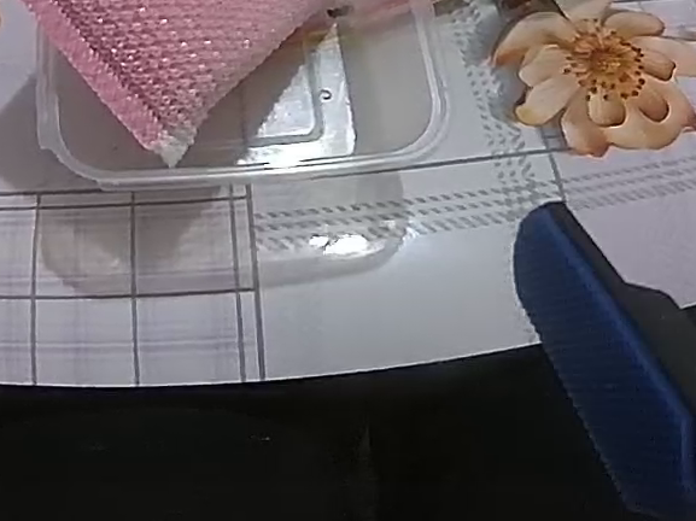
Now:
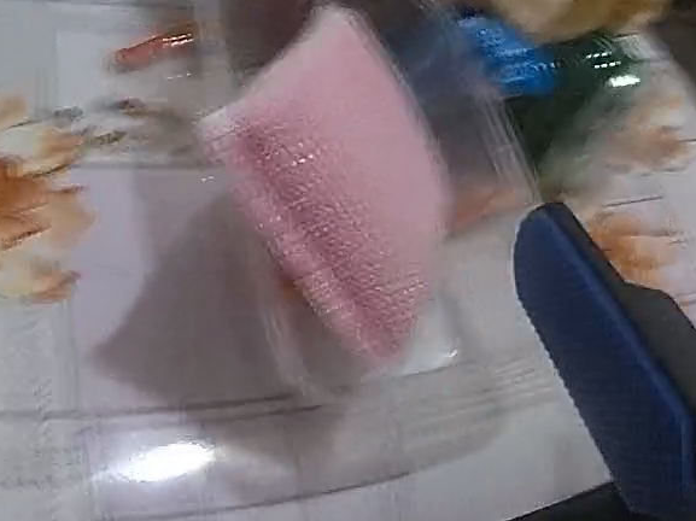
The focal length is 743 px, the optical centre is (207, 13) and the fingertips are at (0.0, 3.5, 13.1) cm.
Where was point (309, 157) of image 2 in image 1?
out of view
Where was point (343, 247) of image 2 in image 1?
[100, 15]
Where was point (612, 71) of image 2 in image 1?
out of view
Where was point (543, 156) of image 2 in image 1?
out of view
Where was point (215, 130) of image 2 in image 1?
out of view
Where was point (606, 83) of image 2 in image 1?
out of view
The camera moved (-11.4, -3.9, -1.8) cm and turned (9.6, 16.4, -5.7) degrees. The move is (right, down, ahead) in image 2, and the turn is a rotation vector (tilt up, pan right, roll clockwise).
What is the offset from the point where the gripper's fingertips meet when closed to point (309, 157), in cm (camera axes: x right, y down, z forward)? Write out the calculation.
Match in image 1: out of view, so can't triangulate
Estimated depth ≈ 18.2 cm
Right of the camera = (x − centre x) × depth ÷ focal length = (309 − 207) × 18.2 ÷ 743 = 2.5 cm
Down from the camera = (y − centre y) × depth ÷ focal length = (157 − 13) × 18.2 ÷ 743 = 3.5 cm
From the fingertips = (right, down, depth) − fingertips = (2.5, 3.5, 18.2) − (0.0, 3.5, 13.1) = (2.5, 0.0, 5.1) cm
If I closed now, would that point be between the fingertips? no
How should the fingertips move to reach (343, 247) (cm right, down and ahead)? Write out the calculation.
Match in image 1: (100, 15)
Lens distortion: small
With the camera's turn undone = (100, 15) rotated by (-9.6, -16.4, 5.7) degrees = (-143, 124)
Shift in x = -143 − 343 = -486 px
Pixels from centre = -143 − 207 = -350 px
Depth = (focal length × move right − pixels from centre × move ahead) ÷ shift = (743 × (-11.4) − (-350) × (-1.8)) ÷ (-486) = (-8470.2 − 630) ÷ (-486) = -9100.2 ÷ (-486) = 18.7 cm
Right of the camera ≈ 3.6 cm
Down from the camera ≈ 6.2 cm
From the fingertips = (right, down, depth) − fingertips = (3.6, 6.2, 18.7) − (0.0, 3.5, 13.1) = (3.6, 2.7, 5.6) cm
If I closed now, would that point be between the fingertips? no
